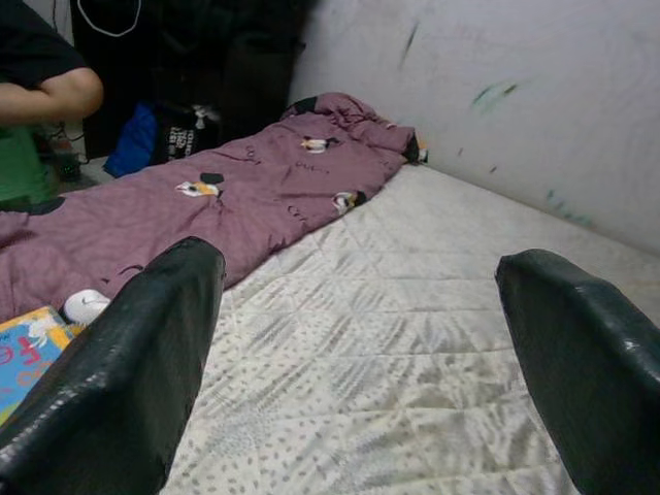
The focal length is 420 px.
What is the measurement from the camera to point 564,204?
123.5 centimetres

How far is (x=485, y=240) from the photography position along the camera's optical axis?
0.999m

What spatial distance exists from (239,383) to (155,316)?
0.479m

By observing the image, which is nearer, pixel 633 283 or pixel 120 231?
pixel 120 231

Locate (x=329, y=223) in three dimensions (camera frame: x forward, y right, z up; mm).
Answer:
(897, 1, 46)

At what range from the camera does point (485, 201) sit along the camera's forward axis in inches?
47.89

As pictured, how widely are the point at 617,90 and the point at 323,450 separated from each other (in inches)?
45.44

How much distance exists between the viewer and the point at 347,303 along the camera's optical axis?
26.95 inches

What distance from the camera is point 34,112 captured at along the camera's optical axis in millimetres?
997

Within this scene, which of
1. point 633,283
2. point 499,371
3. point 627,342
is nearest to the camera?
point 627,342

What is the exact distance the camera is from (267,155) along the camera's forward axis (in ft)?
3.501

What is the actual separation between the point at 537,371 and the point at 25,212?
805mm

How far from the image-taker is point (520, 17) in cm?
111.8

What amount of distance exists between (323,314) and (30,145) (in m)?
1.053

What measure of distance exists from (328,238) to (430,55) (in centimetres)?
75.4

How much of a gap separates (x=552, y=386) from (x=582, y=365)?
1.2cm

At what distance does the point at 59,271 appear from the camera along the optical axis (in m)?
0.542

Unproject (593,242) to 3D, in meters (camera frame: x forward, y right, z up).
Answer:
(1.142, 0.722, 0.006)

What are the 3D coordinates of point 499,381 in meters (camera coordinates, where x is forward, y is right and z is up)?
(0.615, 0.250, -0.200)

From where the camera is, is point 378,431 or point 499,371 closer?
point 378,431

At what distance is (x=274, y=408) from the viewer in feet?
1.611

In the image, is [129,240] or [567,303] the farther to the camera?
[129,240]

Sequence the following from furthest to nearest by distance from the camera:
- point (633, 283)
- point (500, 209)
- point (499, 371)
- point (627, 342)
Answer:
point (500, 209)
point (633, 283)
point (499, 371)
point (627, 342)
